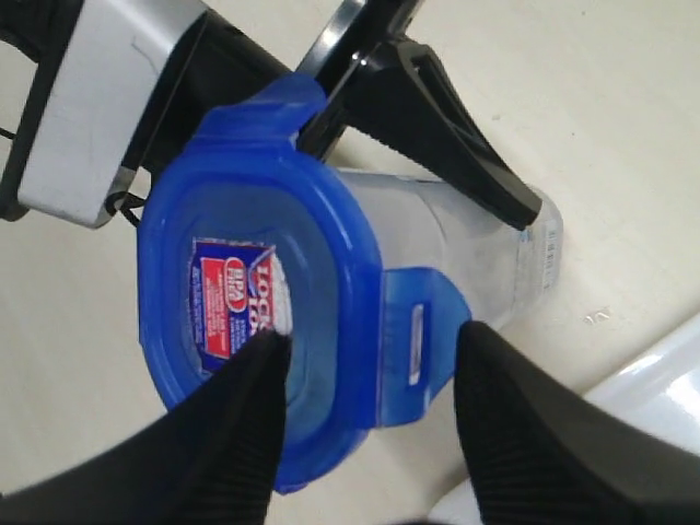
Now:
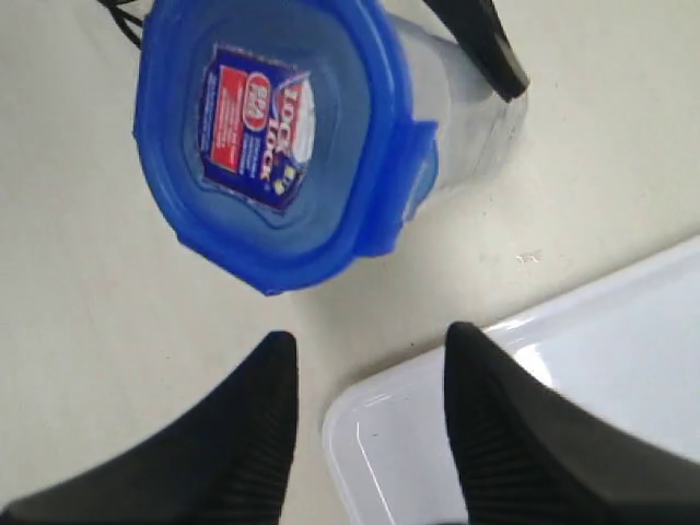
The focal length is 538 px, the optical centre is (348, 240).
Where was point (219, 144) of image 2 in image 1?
[210, 333]
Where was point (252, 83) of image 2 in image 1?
[229, 268]
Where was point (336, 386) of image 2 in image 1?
[426, 500]
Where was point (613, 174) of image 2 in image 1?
[679, 211]
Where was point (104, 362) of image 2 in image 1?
hidden
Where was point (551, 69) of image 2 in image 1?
[581, 116]
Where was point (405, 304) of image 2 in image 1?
hidden
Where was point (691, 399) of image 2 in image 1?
out of view
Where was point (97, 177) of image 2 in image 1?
hidden
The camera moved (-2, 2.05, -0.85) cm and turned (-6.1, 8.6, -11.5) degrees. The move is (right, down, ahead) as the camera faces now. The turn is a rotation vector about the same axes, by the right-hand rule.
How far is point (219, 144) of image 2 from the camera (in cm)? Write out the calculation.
In image 1: (210, 333)
Lens distortion: small
Corrected for the turn = (210, 333) rotated by (6.1, -8.6, 11.5) degrees = (111, 240)
Disparity in x = 111 - 219 = -108 px
Pixels from centre = 111 - 348 = -237 px
Depth = (focal length · move right - pixels from centre · move ahead) / disparity = (538 · (-2) - (-237) · (-0.85)) / (-108) = (-1076 - 201.45) / (-108) = -1277.45 / (-108) = 11.8 cm
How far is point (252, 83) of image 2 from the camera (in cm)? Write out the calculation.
In image 1: (229, 268)
Lens distortion: small
Corrected for the turn = (229, 268) rotated by (6.1, -8.6, 11.5) degrees = (143, 177)
Disparity in x = 143 - 252 = -109 px
Pixels from centre = 143 - 348 = -205 px
Depth = (focal length · move right - pixels from centre · move ahead) / disparity = (538 · (-2) - (-205) · (-0.85)) / (-109) = (-1076 - 174.25) / (-109) = -1250.25 / (-109) = 11.5 cm
